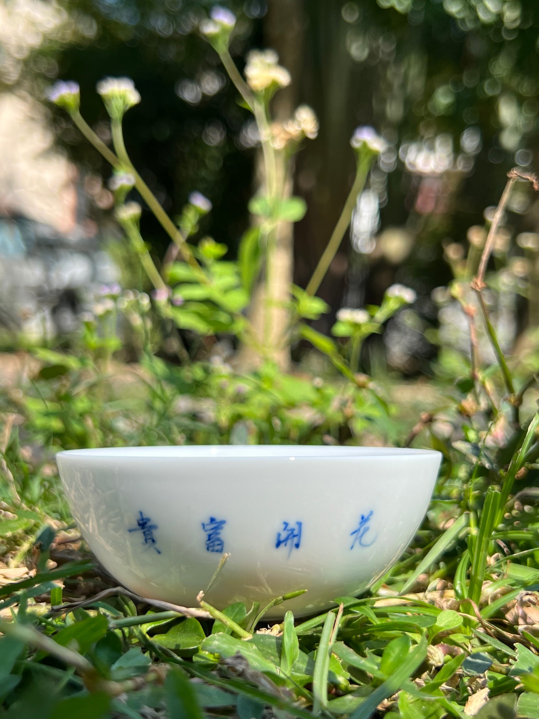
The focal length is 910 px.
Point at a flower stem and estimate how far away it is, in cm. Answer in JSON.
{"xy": [151, 196], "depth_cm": 30.4}
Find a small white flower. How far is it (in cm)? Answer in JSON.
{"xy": [265, 71], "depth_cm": 27.3}
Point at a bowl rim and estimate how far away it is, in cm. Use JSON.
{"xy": [246, 453], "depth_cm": 18.8}
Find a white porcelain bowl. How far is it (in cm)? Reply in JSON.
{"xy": [249, 517], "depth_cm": 14.1}
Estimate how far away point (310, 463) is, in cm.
14.1
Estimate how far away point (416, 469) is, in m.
0.151
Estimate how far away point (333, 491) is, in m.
0.143
